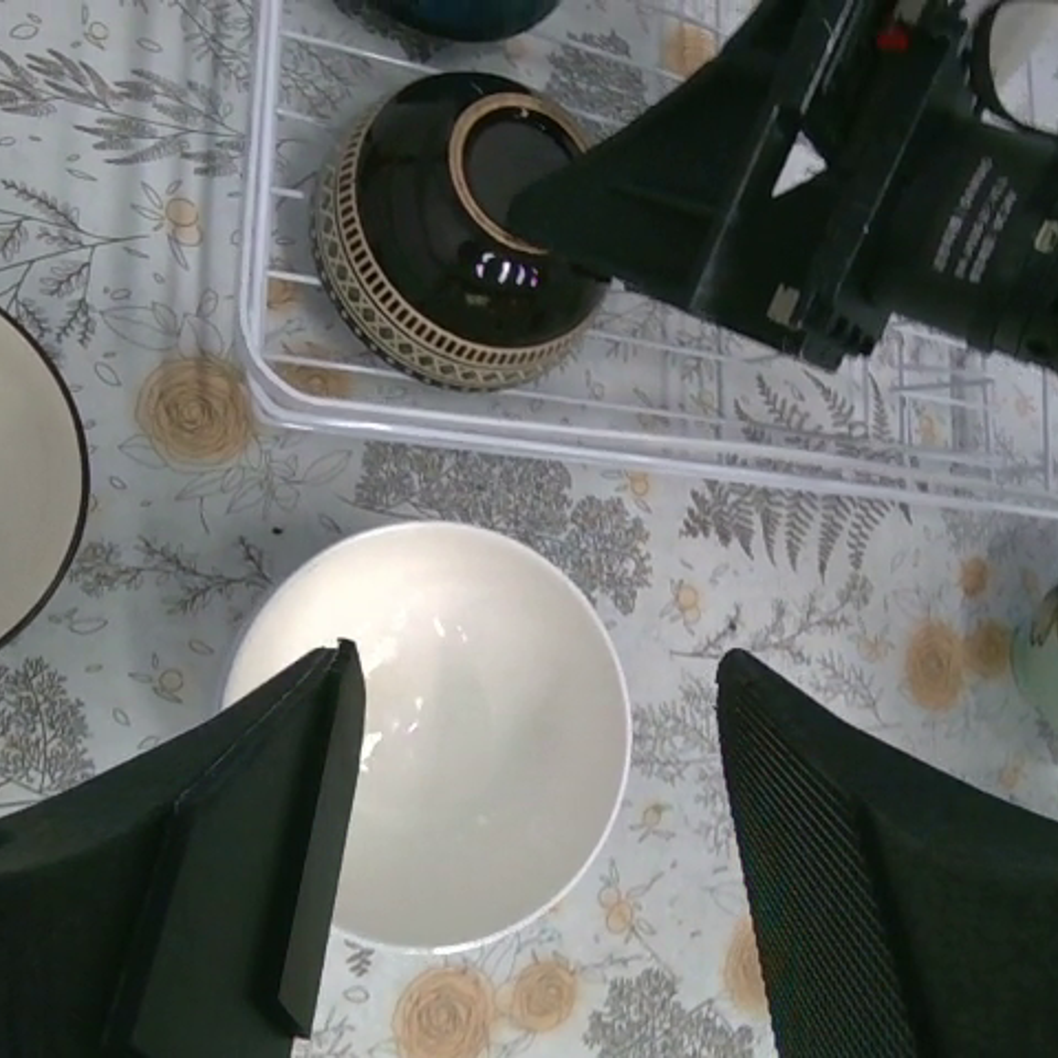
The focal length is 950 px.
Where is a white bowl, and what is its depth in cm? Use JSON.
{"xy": [499, 726], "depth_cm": 32.1}
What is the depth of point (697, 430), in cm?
42.6
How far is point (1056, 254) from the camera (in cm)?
23.7
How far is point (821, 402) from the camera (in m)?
0.460
